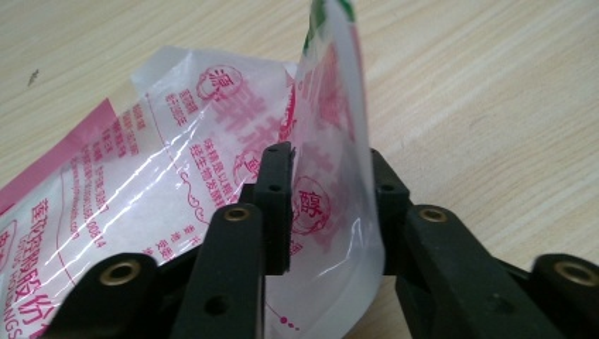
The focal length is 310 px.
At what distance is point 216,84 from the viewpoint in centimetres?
16.1

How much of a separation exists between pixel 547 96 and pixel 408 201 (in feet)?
0.310

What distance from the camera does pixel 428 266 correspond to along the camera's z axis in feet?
0.202

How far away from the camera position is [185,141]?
0.149m

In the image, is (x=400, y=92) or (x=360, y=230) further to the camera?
(x=400, y=92)

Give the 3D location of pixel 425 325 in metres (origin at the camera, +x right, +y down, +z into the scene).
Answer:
(0.027, 0.033, 0.065)

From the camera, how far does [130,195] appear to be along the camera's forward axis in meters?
0.139

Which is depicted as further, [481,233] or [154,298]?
[481,233]

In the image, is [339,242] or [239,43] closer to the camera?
[339,242]

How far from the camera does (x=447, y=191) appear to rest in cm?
11.7

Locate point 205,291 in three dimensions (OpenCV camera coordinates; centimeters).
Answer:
(-1.6, 2.1, 5.3)

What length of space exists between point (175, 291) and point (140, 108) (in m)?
0.134

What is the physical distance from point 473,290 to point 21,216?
199 mm

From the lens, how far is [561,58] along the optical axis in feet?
0.435

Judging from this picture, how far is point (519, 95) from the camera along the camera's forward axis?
12.9cm

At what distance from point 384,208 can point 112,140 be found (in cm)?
15.1

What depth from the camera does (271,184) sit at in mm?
81
